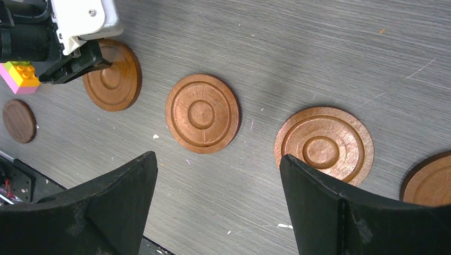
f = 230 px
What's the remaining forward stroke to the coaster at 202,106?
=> 14.5 centimeters
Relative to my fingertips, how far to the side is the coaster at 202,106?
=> left by 2.4 centimeters
